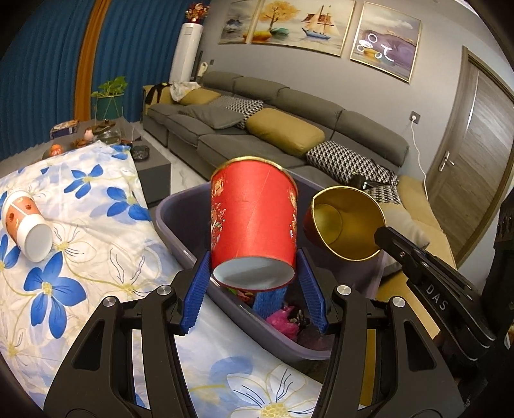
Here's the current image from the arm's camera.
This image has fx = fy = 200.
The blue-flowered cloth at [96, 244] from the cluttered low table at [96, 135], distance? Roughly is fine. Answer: Roughly 0.70 m in a straight line.
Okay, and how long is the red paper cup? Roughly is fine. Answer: I'd say 0.10 m.
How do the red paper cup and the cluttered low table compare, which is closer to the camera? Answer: Closer: the red paper cup
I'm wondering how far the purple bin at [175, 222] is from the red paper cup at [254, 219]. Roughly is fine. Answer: Just about 0.15 m.
